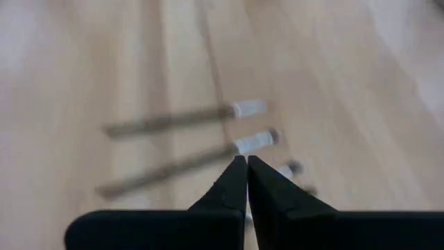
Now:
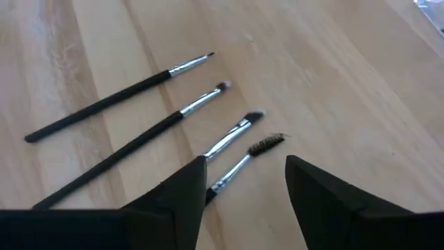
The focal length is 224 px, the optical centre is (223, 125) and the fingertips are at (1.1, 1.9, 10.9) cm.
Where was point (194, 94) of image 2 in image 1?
[249, 133]
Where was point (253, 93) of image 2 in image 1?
[296, 146]
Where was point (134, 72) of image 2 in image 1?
[202, 96]
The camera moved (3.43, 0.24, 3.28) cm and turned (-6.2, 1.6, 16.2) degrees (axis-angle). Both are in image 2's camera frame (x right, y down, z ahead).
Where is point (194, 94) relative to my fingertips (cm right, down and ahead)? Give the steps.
Same point in image 1: (249, 133)
Lens distortion: small
With the camera's turn undone = (249, 133) rotated by (6.2, -1.6, -16.2) degrees = (241, 102)
Disparity in x = 241 - 194 = 47 px
Pixels from centre = 241 - 223 = 18 px
Depth = (focal length * move right - pixels from centre * move ahead) / disparity = (224 * 3.43 - 18 * 3.28) / 47 = (768.32 - 59.04) / 47 = 709.28 / 47 = 15.1 cm
Right of the camera = (x - centre x) * depth / focal length = (194 - 223) * 15.1 / 224 = -2.0 cm
Down from the camera = (y - centre y) * depth / focal length = (94 - 125) * 15.1 / 224 = -2.1 cm
Offset = (right, down, depth) - fingertips = (-2.0, -2.1, 15.1) - (1.1, 1.9, 10.9) = (-3.1, -4.0, 4.2) cm
Between the fingers? no
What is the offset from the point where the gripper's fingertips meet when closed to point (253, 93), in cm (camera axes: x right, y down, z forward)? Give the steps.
Same point in image 1: (296, 146)
Lens distortion: small
With the camera's turn undone = (296, 146) rotated by (6.2, -1.6, -16.2) degrees = (289, 102)
Disparity in x = 289 - 253 = 36 px
Pixels from centre = 289 - 223 = 66 px
Depth = (focal length * move right - pixels from centre * move ahead) / disparity = (224 * 3.43 - 66 * 3.28) / 36 = (768.32 - 216.48) / 36 = 551.84 / 36 = 15.3 cm
Right of the camera = (x - centre x) * depth / focal length = (253 - 223) * 15.3 / 224 = 2.0 cm
Down from the camera = (y - centre y) * depth / focal length = (93 - 125) * 15.3 / 224 = -2.2 cm
Offset = (right, down, depth) - fingertips = (2.0, -2.2, 15.3) - (1.1, 1.9, 10.9) = (0.9, -4.1, 4.4) cm
Between the fingers? no
